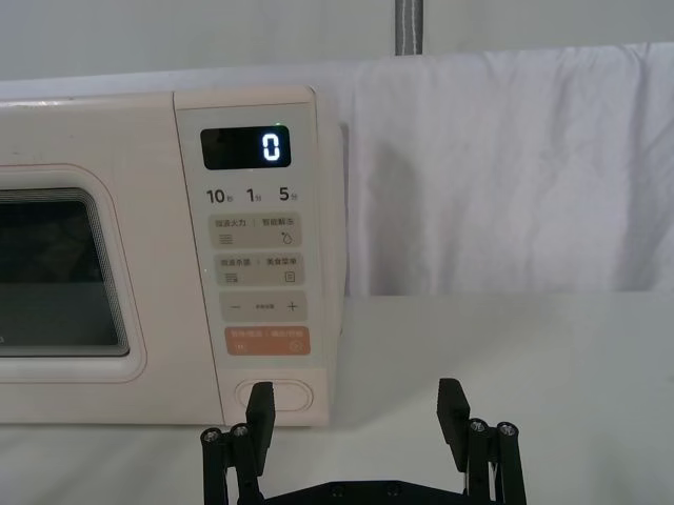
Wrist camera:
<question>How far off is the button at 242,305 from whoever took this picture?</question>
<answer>About 28.0 centimetres from the camera.</answer>
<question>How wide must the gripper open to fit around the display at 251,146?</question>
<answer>Just about 2.3 centimetres.</answer>
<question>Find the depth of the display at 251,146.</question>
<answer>Somewhere near 24.4 centimetres.</answer>
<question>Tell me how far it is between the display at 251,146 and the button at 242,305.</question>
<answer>About 10.5 centimetres apart.</answer>
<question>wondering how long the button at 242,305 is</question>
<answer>It comes to about 5.7 centimetres.</answer>
